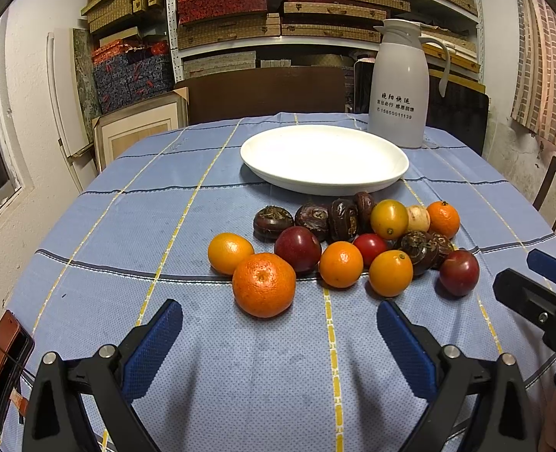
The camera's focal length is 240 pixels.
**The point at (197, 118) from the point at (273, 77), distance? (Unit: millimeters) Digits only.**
445

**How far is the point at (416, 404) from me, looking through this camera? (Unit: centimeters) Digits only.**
10.2

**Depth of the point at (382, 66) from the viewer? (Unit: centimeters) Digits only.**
37.8

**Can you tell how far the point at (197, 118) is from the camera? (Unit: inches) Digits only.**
43.8

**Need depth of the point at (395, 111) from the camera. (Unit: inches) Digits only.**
16.2

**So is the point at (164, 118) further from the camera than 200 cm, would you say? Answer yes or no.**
no

